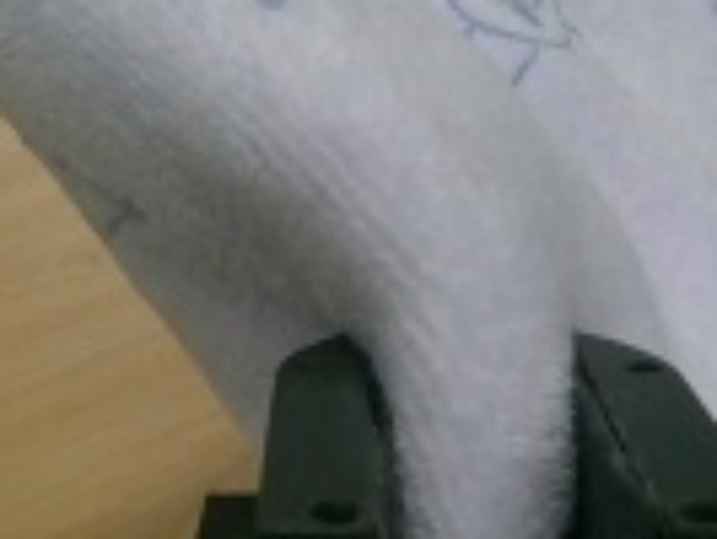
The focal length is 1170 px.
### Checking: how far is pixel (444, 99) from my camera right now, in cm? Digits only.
9.9

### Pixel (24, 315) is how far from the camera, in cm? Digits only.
32.5

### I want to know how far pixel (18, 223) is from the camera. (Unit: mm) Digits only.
352

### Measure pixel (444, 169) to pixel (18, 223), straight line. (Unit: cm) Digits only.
28.0

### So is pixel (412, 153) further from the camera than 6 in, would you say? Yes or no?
No

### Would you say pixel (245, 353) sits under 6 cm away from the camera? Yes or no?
No

